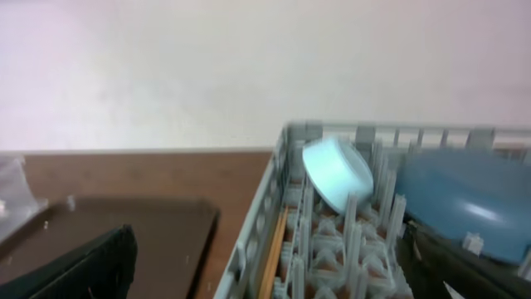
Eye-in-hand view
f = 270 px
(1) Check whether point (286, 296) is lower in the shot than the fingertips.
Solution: yes
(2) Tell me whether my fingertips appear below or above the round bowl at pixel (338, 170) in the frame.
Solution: below
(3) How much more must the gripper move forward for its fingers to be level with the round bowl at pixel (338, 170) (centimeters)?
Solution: 23.8
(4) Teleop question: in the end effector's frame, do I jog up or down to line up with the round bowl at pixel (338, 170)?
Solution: down
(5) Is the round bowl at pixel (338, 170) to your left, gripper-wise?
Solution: no
